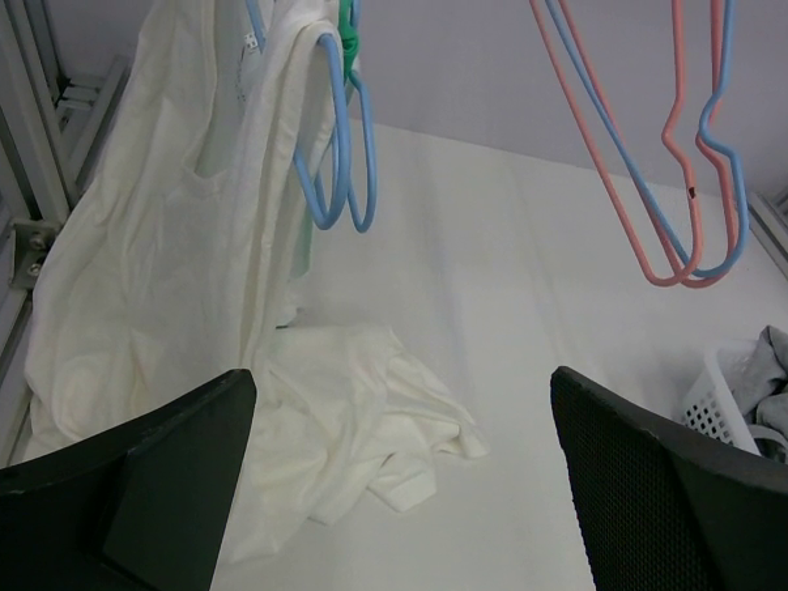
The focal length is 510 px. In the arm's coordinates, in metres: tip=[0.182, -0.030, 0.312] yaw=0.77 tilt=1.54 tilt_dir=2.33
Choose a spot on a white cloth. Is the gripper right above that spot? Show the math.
White cloth: at (162, 284)
Where the gripper would land: (287, 583)
Offset right in the picture ≈ -0.120 m
Offset up in the picture ≈ 0.152 m
Picture right, in the arm's axes = (cos(yaw), sin(yaw)) = (cos(0.77), sin(0.77)) = (0.718, 0.696)
Picture up, in the arm's axes = (-sin(yaw), cos(yaw)) = (-0.696, 0.718)
Move = offset right × picture right + offset up × picture up = -0.120 × (0.718, 0.696) + 0.152 × (-0.696, 0.718) = (-0.192, 0.026) m
New position = tip + move = (0.182, -0.030) + (-0.192, 0.026) = (-0.010, -0.004) m
Distance to move = √((-0.192)² + 0.026²) = 0.194 m
Lined up (within 0.02 m)? 0.194 ≥ 0.02, so no
